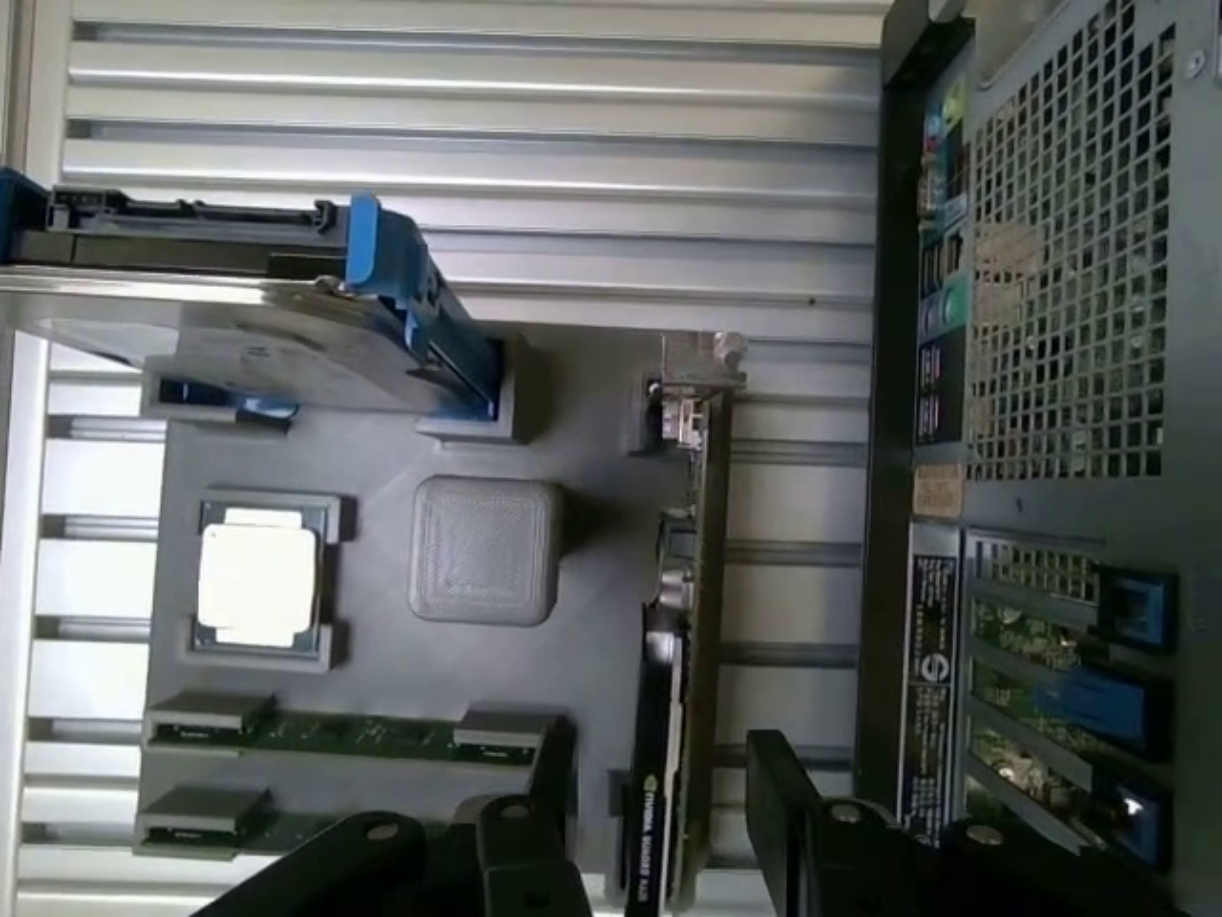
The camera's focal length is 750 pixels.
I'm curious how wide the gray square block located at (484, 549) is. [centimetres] 3 cm
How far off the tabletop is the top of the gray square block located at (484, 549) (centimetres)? 15 cm
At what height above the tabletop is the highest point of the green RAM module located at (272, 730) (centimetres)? 3 cm
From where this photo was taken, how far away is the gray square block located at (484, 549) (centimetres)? 15 cm
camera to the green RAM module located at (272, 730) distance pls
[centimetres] 27 cm
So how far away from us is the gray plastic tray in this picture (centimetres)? 29 cm
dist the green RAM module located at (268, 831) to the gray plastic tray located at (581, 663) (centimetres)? 13 cm
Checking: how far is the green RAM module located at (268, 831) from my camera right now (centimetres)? 28 cm
